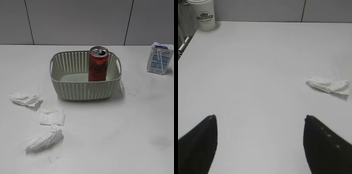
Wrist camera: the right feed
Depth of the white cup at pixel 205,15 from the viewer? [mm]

581 millimeters

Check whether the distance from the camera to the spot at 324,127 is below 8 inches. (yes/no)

Yes

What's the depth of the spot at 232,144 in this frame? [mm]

365 millimeters

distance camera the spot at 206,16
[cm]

58.7 centimeters

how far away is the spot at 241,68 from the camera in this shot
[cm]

51.1 centimeters

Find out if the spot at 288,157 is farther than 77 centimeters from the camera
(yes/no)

No

